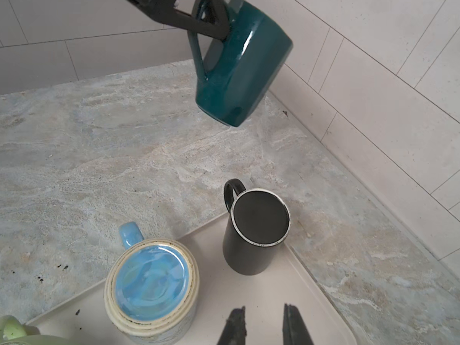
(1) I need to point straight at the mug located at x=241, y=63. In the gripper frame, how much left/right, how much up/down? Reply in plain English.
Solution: The sideways and vertical offset from the gripper's axis to the mug located at x=241, y=63 is 1.9 cm to the left and 6.5 cm up.
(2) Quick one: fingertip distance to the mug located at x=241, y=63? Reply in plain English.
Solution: Right now, the mug located at x=241, y=63 is 23.1 cm from the gripper tips.
